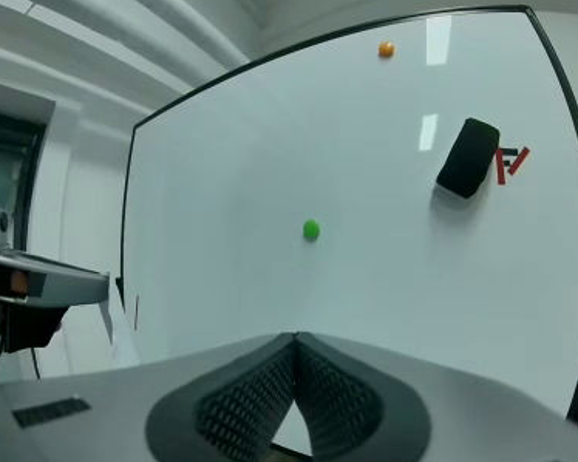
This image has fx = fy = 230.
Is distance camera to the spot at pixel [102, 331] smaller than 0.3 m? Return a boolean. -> False
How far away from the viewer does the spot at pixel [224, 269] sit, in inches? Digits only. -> 19.4
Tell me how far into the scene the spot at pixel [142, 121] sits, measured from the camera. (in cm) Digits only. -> 73.0
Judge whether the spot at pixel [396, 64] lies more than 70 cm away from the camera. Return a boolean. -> False
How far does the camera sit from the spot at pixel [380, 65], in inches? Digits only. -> 13.8
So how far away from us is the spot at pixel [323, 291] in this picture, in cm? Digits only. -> 38.9
